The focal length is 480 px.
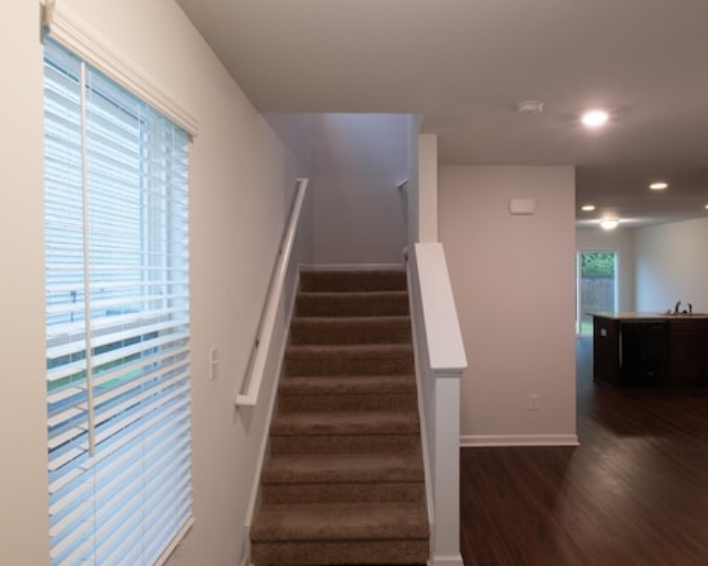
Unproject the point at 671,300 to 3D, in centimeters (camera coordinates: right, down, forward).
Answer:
(665, 36, 928)

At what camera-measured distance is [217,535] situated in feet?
6.78

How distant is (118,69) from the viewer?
1284 millimetres

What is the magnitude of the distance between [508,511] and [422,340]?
1239 millimetres

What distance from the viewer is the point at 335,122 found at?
5.15m

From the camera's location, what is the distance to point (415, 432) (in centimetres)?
291

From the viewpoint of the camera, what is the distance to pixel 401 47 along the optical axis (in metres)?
1.88

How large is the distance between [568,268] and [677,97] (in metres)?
2.01

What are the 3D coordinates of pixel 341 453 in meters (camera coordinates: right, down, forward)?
(-0.07, 1.05, 2.93)

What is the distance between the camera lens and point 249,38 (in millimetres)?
1884

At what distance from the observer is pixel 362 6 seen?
5.28 feet

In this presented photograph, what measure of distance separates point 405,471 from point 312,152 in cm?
363

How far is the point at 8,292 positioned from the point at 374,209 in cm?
447

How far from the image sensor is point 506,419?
13.7ft

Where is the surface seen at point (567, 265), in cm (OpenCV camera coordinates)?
(194, -16, 414)

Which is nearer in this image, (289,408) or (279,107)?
(279,107)

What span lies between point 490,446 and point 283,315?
2.22m

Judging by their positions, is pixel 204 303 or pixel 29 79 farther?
pixel 204 303

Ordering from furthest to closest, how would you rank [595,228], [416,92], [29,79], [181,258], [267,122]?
[595,228] > [267,122] > [416,92] > [181,258] > [29,79]

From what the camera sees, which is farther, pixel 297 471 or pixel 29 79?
pixel 297 471

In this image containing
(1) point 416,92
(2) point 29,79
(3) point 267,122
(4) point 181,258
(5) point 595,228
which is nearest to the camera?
(2) point 29,79

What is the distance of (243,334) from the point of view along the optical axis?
7.94ft

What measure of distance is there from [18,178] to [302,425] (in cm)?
225
